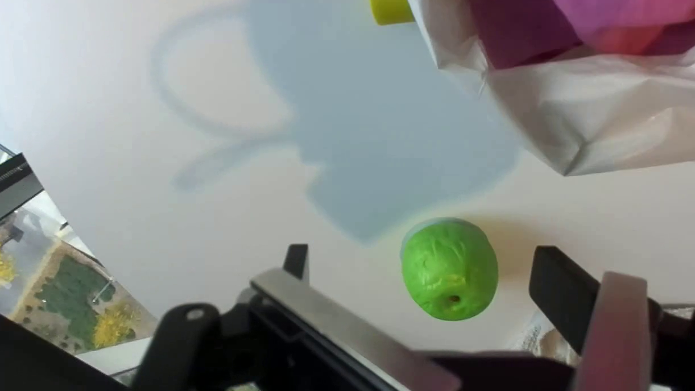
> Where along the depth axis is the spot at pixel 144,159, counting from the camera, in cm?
37.6 centimetres.
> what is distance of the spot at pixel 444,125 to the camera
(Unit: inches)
12.8 inches.
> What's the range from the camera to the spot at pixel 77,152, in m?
0.382 metres.
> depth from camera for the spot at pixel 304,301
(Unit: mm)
110 millimetres.
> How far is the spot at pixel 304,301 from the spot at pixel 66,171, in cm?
38.6 centimetres.
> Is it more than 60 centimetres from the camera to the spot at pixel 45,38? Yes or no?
No.
